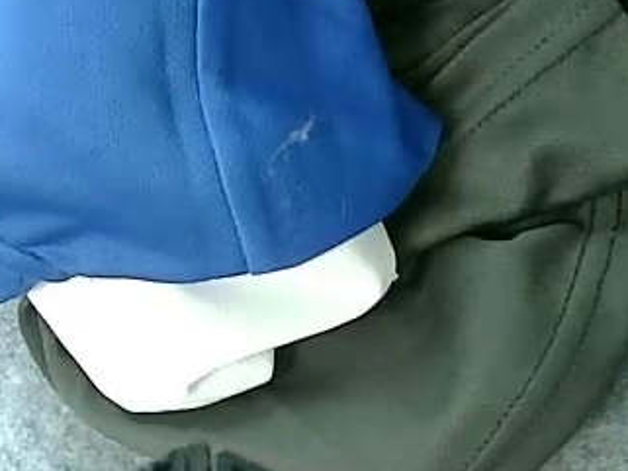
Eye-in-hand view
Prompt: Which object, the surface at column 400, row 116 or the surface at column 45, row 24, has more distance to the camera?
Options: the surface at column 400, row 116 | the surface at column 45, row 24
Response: the surface at column 400, row 116

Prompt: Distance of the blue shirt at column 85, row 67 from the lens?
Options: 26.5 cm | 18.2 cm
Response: 18.2 cm

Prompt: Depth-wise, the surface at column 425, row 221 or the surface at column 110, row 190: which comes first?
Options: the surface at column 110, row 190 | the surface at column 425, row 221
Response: the surface at column 110, row 190

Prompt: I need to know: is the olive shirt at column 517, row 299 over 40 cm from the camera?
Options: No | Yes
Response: No

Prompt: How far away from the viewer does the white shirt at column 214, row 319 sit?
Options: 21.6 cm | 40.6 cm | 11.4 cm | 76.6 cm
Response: 21.6 cm

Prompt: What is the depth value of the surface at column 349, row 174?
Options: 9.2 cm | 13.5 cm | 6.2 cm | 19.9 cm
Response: 19.9 cm

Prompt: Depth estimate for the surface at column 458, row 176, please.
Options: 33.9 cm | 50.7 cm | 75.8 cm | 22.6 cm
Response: 22.6 cm

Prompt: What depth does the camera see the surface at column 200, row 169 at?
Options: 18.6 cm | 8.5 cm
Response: 18.6 cm

